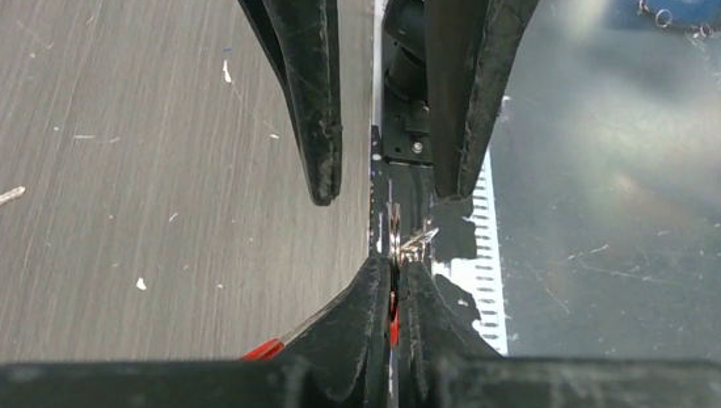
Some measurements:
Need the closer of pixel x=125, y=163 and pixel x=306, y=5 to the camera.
pixel x=306, y=5
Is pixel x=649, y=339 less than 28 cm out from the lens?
No.
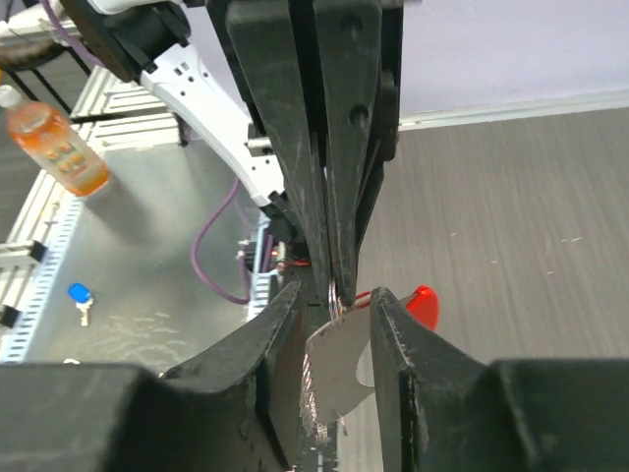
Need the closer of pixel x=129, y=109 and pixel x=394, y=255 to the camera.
pixel x=394, y=255
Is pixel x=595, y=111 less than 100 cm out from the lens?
Yes.
